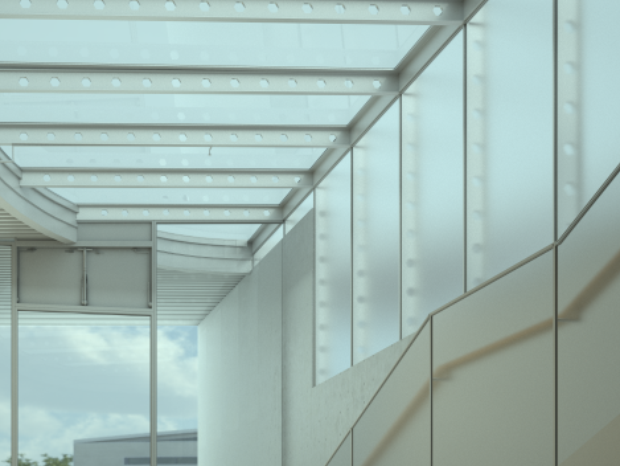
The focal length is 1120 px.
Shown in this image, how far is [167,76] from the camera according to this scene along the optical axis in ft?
39.4

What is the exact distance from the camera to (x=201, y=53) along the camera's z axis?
11749mm

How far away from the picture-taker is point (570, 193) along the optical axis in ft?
28.4

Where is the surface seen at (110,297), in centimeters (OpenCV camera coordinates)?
(-288, 90, 1649)

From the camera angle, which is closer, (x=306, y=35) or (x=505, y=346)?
(x=505, y=346)

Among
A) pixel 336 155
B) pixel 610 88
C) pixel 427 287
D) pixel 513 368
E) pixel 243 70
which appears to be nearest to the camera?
pixel 513 368

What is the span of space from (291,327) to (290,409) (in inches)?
46.0

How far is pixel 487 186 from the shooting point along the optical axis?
33.3 feet

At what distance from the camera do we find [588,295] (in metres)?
4.92

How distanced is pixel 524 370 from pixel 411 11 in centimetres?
603

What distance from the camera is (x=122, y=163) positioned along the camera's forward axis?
587 inches

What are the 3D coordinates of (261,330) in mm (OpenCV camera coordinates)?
(-714, 1409, 16895)

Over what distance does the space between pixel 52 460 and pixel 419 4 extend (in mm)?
8237

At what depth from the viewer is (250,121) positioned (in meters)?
13.7

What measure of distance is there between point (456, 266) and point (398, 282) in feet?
5.19

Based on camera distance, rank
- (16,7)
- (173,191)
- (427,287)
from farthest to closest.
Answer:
(173,191) → (427,287) → (16,7)

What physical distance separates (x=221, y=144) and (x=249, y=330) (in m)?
3.87

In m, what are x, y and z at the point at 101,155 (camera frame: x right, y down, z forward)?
(-2.59, -0.92, 14.55)

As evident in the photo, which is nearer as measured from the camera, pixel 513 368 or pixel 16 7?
pixel 513 368

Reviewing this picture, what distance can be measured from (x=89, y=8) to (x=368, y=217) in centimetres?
441

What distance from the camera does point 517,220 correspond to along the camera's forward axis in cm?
948

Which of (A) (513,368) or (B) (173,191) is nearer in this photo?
(A) (513,368)

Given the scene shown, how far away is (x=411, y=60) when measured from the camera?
12296 mm
